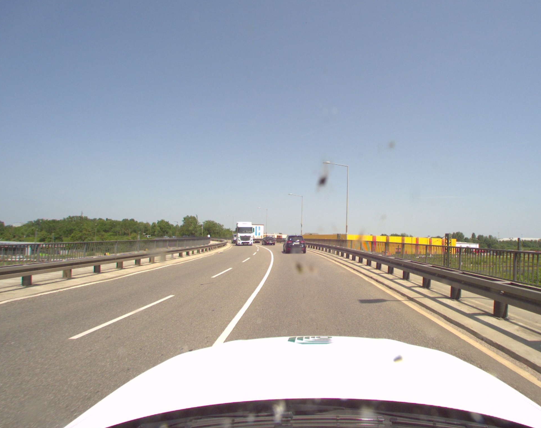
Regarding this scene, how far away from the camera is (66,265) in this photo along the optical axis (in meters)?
9.71

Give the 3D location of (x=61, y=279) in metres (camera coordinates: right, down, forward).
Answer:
(-6.72, 2.13, 9.74)

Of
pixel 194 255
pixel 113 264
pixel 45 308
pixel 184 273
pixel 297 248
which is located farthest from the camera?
pixel 297 248

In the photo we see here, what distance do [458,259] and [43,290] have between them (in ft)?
43.8

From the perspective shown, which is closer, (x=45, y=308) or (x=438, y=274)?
(x=438, y=274)

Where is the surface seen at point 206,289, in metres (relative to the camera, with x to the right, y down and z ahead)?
(-1.73, 2.11, 7.83)

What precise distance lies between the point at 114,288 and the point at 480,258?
1150 centimetres

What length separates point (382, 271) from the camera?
988 cm

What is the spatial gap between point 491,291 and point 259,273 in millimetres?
7920

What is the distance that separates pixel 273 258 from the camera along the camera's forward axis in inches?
694

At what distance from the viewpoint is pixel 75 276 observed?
405 inches

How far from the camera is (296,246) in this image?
2210 centimetres

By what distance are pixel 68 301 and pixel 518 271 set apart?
1165 cm

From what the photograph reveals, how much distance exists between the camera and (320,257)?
17.2 m

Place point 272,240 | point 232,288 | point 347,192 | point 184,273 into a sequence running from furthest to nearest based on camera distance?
point 272,240, point 347,192, point 184,273, point 232,288

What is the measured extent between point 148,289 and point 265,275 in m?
3.85

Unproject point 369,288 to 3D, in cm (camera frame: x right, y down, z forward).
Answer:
(276, 203, 708)

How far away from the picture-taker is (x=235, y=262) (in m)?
15.9

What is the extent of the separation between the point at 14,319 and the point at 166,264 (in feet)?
30.7

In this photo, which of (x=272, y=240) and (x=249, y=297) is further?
(x=272, y=240)

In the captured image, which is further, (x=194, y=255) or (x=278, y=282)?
(x=194, y=255)

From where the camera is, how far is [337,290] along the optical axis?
7.04 m

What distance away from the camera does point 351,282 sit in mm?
8463
